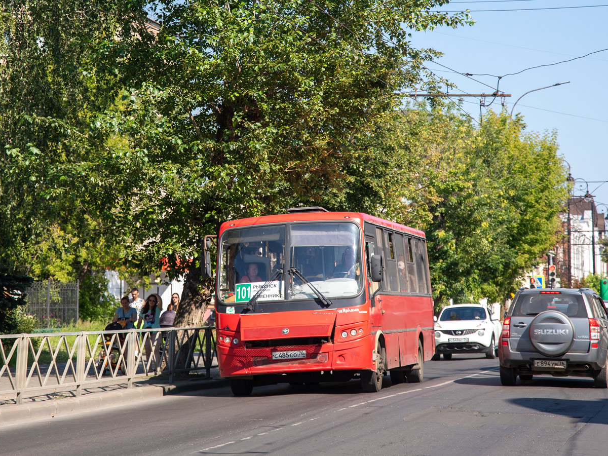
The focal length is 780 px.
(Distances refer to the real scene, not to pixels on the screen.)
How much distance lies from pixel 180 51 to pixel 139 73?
199cm

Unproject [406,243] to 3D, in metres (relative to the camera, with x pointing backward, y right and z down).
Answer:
(-17.45, 2.26, 0.34)

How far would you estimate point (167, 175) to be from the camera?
15.6 meters

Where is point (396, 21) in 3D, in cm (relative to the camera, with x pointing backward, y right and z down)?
(-1928, 226, -507)

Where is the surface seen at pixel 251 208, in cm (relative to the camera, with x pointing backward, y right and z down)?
(-1702, -114, -42)

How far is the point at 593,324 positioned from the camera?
47.4 ft

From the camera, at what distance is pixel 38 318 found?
3011 centimetres

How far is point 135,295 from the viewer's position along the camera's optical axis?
2622cm

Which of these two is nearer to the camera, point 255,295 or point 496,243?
point 255,295

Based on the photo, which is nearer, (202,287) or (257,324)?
(257,324)

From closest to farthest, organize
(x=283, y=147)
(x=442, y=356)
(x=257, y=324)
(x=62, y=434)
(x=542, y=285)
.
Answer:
(x=62, y=434), (x=257, y=324), (x=283, y=147), (x=442, y=356), (x=542, y=285)

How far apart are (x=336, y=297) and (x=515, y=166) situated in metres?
40.4

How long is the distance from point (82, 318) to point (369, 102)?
23.0 metres

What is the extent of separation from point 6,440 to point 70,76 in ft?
38.4

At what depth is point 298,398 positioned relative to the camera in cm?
1390

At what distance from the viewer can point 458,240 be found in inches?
1493

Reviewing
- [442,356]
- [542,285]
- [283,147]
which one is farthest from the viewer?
[542,285]

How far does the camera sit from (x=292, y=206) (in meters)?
23.0

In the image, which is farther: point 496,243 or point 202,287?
point 496,243

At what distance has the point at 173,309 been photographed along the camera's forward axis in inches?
780

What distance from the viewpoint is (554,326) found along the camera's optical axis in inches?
571

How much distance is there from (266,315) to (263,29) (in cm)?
614

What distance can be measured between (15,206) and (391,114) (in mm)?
10133
